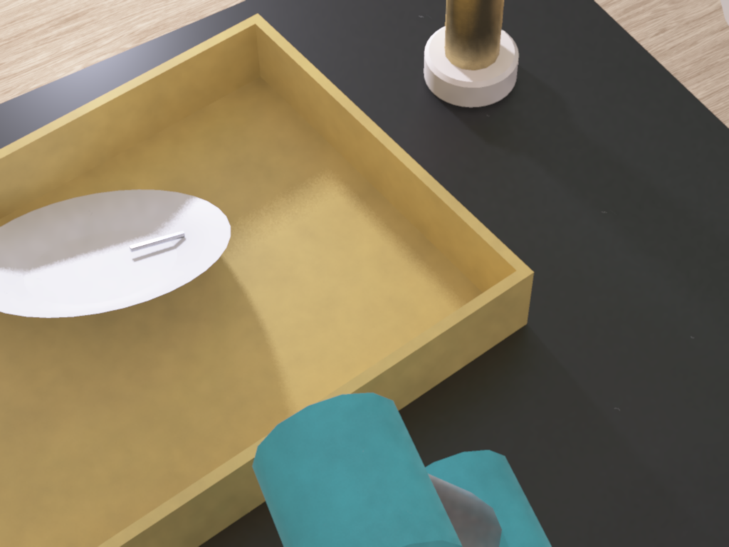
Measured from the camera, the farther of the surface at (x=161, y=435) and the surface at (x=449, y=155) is the surface at (x=449, y=155).
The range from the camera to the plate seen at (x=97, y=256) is 1.28 meters.
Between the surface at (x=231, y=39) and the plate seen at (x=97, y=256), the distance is 0.26 meters.
